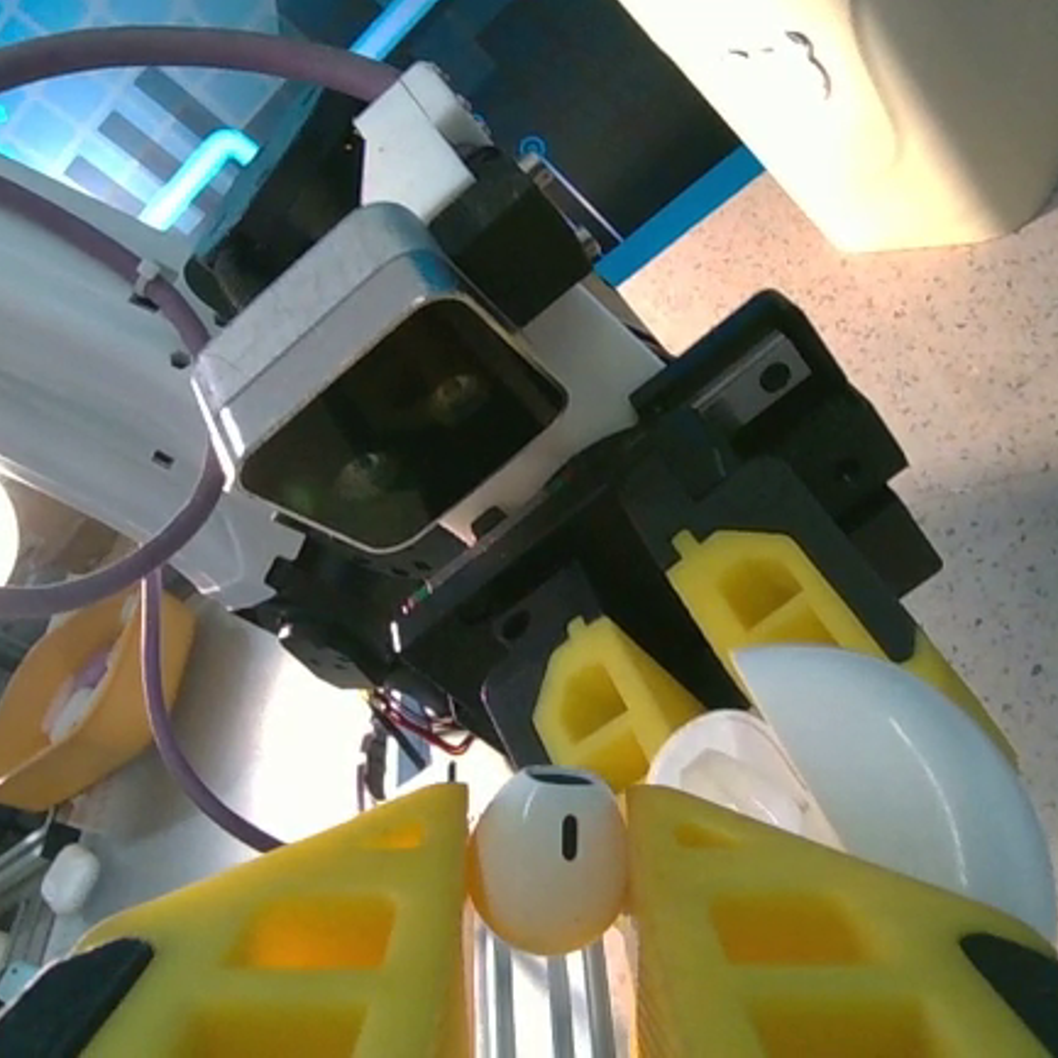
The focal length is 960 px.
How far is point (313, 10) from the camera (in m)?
0.581
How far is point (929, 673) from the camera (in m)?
0.127
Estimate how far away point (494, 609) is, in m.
0.176
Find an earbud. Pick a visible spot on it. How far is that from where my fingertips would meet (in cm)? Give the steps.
Where the fingertips would meet: pixel (550, 836), depth ≈ 9.3 cm
Earbud: pixel (546, 856), depth ≈ 8.3 cm
Forward = object depth - fingertip depth = 8.3 - 9.3 = -1.0 cm
Right of the fingertips ≈ -0.1 cm
Down from the fingertips ≈ -0.2 cm
Total distance = √(forward² + right² + down²) = √((-1.0)² + (-0.1)² + (-0.2)²) = 1.0 cm
